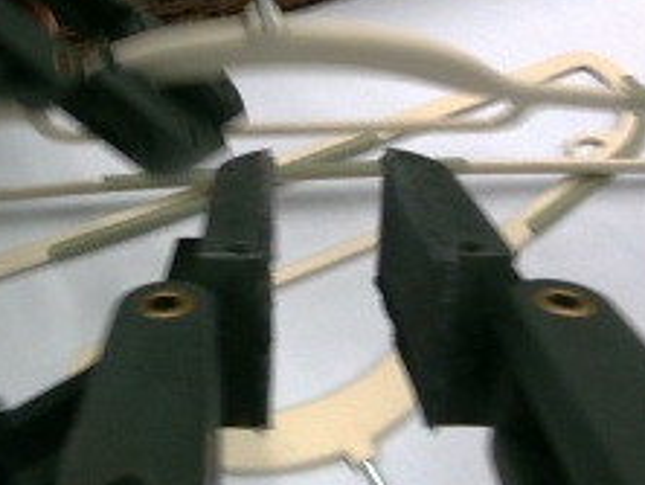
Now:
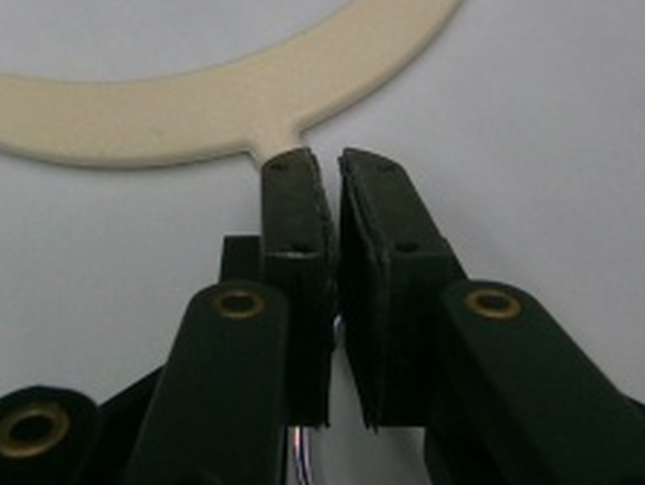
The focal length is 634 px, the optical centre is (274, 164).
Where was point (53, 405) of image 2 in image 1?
on the gripper
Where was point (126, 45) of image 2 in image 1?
hidden
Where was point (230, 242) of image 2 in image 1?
on the gripper
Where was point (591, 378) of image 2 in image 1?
on the gripper
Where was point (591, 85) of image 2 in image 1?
hidden
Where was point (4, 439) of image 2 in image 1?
on the gripper
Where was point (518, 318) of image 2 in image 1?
on the gripper
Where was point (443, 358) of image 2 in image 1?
on the gripper
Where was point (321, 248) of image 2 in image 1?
on the gripper
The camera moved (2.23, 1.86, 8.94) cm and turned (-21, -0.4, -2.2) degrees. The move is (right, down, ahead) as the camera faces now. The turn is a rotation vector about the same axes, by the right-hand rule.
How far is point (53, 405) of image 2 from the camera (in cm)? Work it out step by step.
Match in image 1: it moves with the camera, so can't triangulate
Estimated depth ≈ 5.8 cm
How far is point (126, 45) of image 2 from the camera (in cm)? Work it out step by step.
Match in image 1: hidden, so can't triangulate
Estimated depth ≈ 13.0 cm
